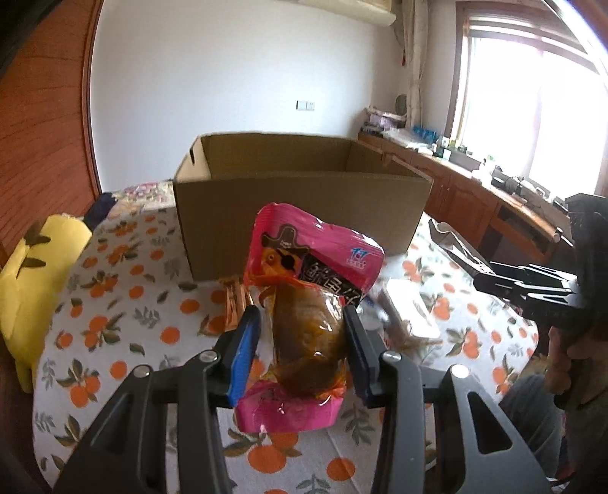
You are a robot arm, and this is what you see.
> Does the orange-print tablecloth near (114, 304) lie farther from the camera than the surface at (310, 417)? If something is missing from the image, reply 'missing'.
yes
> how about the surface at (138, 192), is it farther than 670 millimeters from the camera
yes
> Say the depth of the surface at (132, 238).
291 millimeters
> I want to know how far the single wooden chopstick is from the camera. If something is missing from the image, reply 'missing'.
missing
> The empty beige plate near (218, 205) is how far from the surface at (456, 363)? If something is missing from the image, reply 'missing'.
missing
